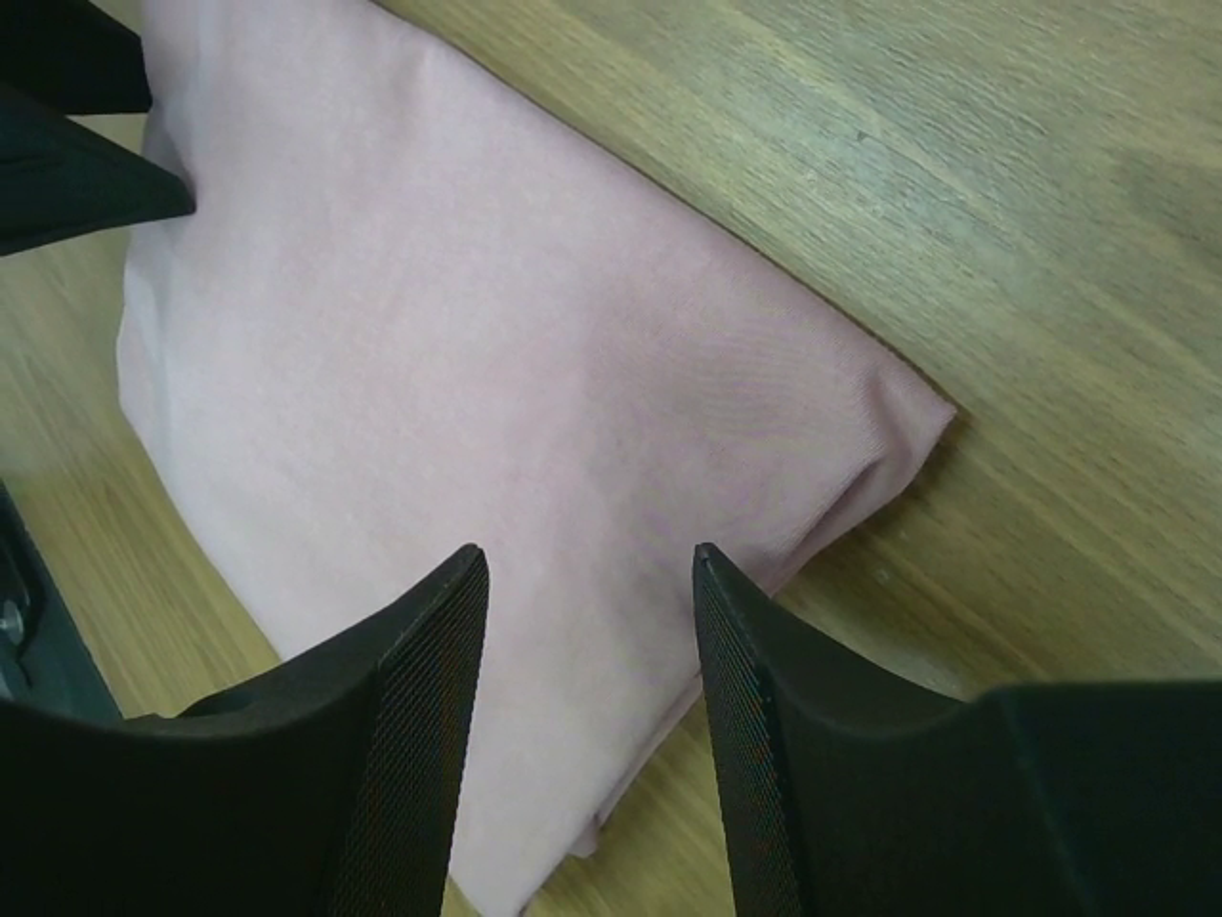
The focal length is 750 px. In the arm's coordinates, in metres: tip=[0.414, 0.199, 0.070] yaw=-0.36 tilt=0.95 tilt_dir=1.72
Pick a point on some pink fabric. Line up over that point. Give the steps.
Pink fabric: pixel (430, 329)
Going straight down, the gripper lands at: (702, 526)
Offset right in the image: about -0.082 m
Offset up in the image: about 0.054 m
Image right, in the arm's axes = (cos(yaw), sin(yaw)) = (cos(-0.36), sin(-0.36)) = (0.936, -0.352)
Image up, in the arm's axes = (-sin(yaw), cos(yaw)) = (0.352, 0.936)
Move = offset right * image right + offset up * image up = -0.082 * (0.936, -0.352) + 0.054 * (0.352, 0.936) = (-0.058, 0.079) m
New position = tip + move = (0.414, 0.199) + (-0.058, 0.079) = (0.356, 0.278) m
Length of the move = sqrt((-0.058)^2 + 0.079^2) = 0.098 m
Already lined up (within 0.02 m)? 0.098 >= 0.02, so no
